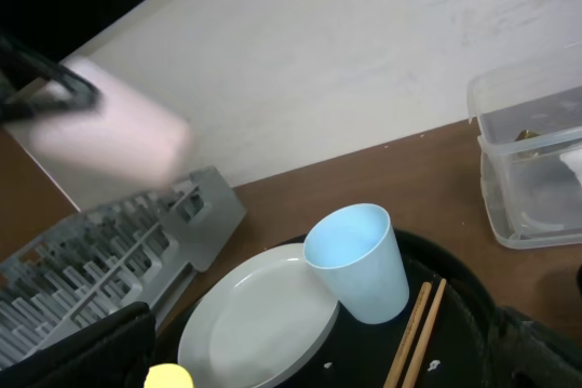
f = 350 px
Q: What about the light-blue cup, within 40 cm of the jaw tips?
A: yes
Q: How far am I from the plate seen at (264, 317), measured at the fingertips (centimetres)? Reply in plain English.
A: I estimate 30.5 cm.
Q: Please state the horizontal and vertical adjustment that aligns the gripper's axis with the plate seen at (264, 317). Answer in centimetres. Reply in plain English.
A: Move 6.1 cm to the left and 20.7 cm down.
